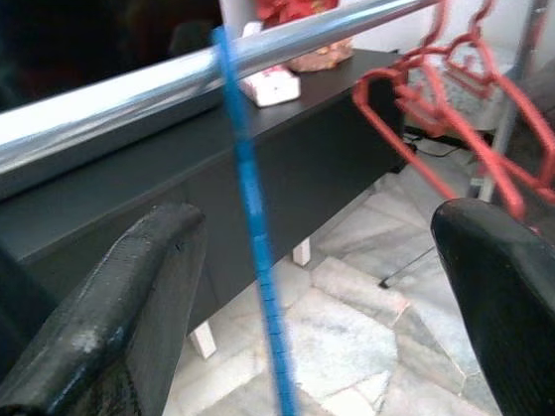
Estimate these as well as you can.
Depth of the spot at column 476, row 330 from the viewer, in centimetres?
The spot at column 476, row 330 sits about 8.1 centimetres away.
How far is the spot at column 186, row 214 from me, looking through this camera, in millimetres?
Maybe 93 millimetres.
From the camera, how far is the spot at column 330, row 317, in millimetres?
It's roughly 1069 millimetres from the lens.
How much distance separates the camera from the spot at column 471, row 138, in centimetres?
The camera is 28.8 centimetres from the spot at column 471, row 138.
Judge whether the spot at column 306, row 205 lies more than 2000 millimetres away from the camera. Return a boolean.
false
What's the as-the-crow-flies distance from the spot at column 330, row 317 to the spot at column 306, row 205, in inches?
Around 13.1 inches.
